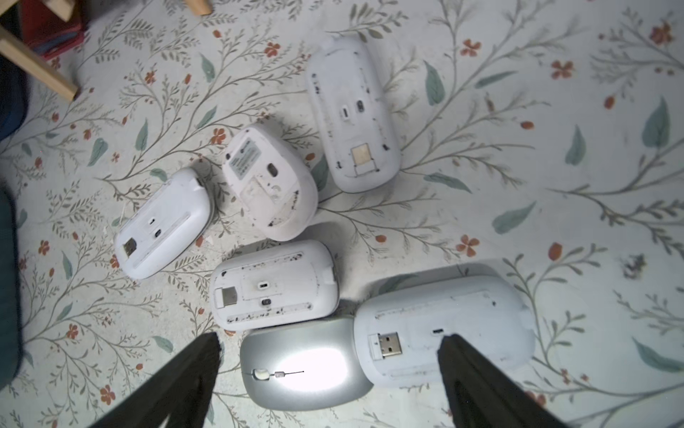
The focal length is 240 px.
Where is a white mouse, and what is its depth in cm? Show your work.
Location: (269, 179)
Endpoints: (237, 134), (303, 229)
Size in pixels = sqrt((303 - 237)^2 + (229 - 134)^2) = 116 px
Real size: about 9.1 cm
Distance = focal length * real size / size in pixels = 240 * 9.1 / 116 = 18.8 cm
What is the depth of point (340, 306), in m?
0.194
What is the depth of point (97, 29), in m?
0.271
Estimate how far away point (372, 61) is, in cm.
17.9
